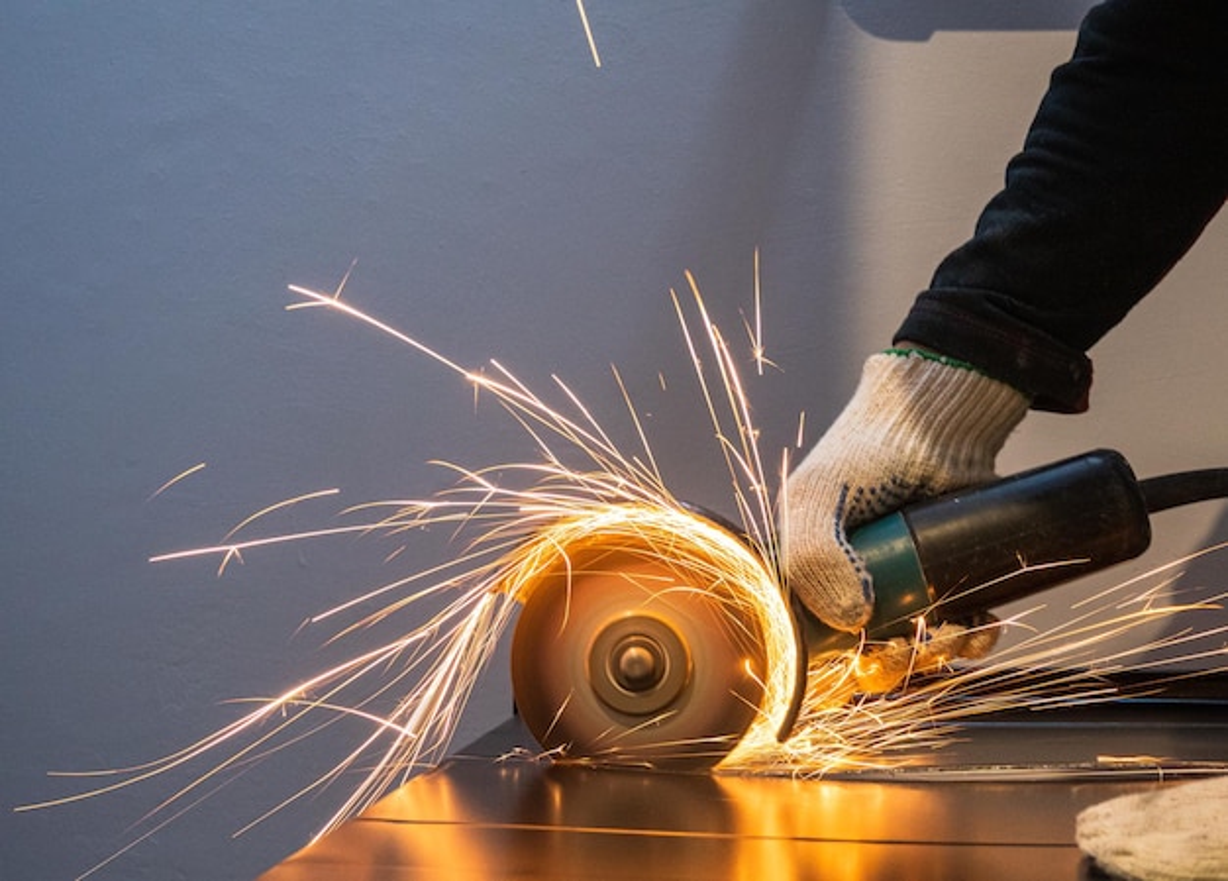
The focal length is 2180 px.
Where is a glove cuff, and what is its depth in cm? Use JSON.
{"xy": [936, 416], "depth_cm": 107.4}
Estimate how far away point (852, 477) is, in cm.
106.8
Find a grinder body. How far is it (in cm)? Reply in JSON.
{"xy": [707, 650], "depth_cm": 103.2}
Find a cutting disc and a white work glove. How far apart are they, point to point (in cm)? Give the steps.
Cutting disc: pixel (636, 660), depth ≈ 103.4 cm
White work glove: pixel (887, 467), depth ≈ 107.2 cm
Difference across the image ≈ 15.4 cm
Depth difference = 107.2 - 103.4 = 3.8 cm
Total distance = sqrt(difference across the image^2 + depth difference^2) = sqrt(15.4^2 + 3.8^2) = 15.9 cm
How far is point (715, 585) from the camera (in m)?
1.029
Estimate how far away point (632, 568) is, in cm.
104.1
